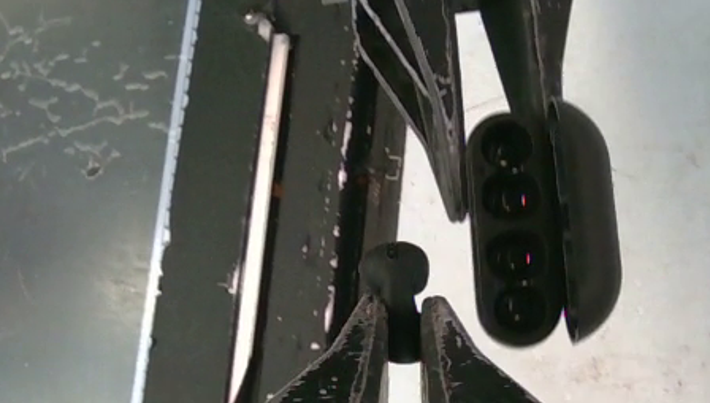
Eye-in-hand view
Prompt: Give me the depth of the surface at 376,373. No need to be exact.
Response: 4 inches.

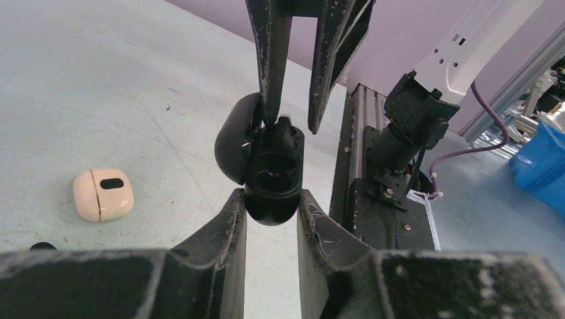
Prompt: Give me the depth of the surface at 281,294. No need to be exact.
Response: 11 inches.

